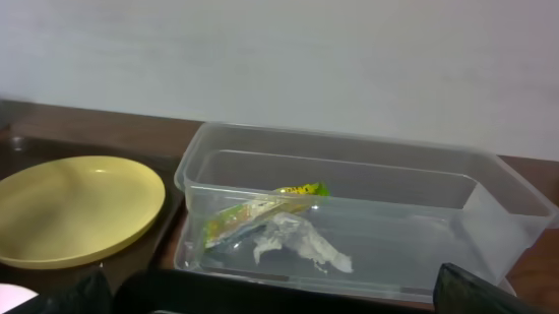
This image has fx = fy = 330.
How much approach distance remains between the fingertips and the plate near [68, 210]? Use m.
0.235
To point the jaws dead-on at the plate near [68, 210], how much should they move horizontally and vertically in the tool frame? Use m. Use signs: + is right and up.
-0.216, -0.113
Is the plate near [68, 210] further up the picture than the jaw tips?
yes
